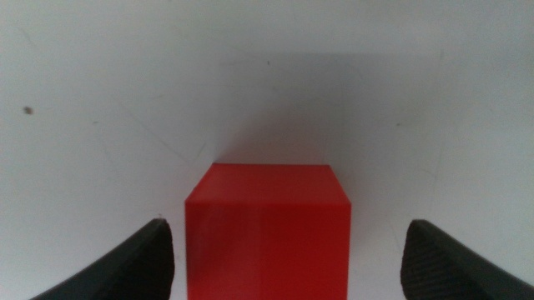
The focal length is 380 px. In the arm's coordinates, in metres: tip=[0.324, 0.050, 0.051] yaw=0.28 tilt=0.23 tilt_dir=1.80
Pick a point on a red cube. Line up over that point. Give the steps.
Red cube: at (268, 211)
Spot straight below the gripper: (284, 253)
Error right in the image ≈ -0.005 m
Error up in the image ≈ 0.017 m
Image right, in the arm's axes = (cos(yaw), sin(yaw)) = (cos(0.28), sin(0.28)) = (0.961, 0.276)
Image up, in the arm's axes = (-sin(yaw), cos(yaw)) = (-0.276, 0.961)
Move = error right × image right + error up × image up = -0.005 × (0.961, 0.276) + 0.017 × (-0.276, 0.961) = (-0.009, 0.015) m
Target = tip + move = (0.324, 0.050) + (-0.009, 0.015) = (0.315, 0.065) m
Length of the move = √((-0.009)² + 0.015²) = 0.017 m
Lined up already (within 0.02 m)? 0.017 < 0.02, so yes
